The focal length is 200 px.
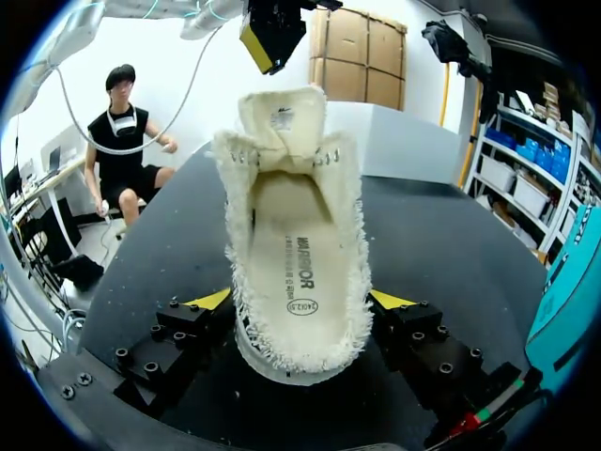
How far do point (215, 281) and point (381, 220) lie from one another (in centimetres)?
19.8

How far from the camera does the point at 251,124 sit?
148 mm

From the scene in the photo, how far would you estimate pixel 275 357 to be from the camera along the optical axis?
0.070 metres

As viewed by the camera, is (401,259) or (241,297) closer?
(241,297)

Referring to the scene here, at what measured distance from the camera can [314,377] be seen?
0.225 ft

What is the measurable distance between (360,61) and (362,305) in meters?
1.667

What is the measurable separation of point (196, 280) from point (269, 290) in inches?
2.66

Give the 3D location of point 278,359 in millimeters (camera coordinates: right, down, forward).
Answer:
(-10, 58, 70)

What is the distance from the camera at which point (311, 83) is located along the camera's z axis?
1.199 meters

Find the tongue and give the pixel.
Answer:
(282, 118)

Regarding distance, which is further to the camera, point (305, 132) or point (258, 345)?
point (305, 132)

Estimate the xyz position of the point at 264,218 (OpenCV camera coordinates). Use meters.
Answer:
(-0.031, -0.004, 0.168)

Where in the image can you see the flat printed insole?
[300, 267]

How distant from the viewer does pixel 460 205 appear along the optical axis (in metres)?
0.314

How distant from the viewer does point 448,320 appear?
0.113m

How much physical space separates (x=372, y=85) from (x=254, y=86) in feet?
2.950

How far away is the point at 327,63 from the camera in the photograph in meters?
1.078

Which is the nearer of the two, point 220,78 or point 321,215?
point 321,215

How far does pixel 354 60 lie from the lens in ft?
3.554
